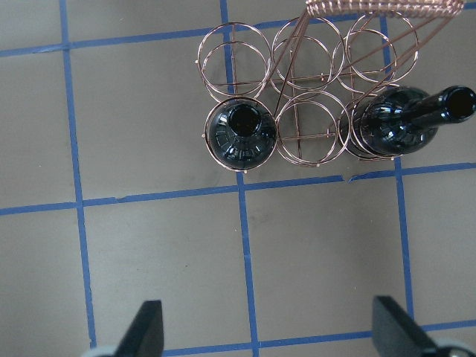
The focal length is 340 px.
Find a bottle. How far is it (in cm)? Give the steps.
Position in the image: (399, 122)
Edges: (413, 87), (414, 151)
Apparent size = sqrt((414 - 413)^2 + (151 - 87)^2) = 64 px
Real size ≈ 6.4 cm
Depth = focal length * real size / apparent size = 340 * 6.4 / 64 = 34.0 cm
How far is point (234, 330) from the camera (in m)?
0.521
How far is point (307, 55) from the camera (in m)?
0.516
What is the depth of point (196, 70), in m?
0.518
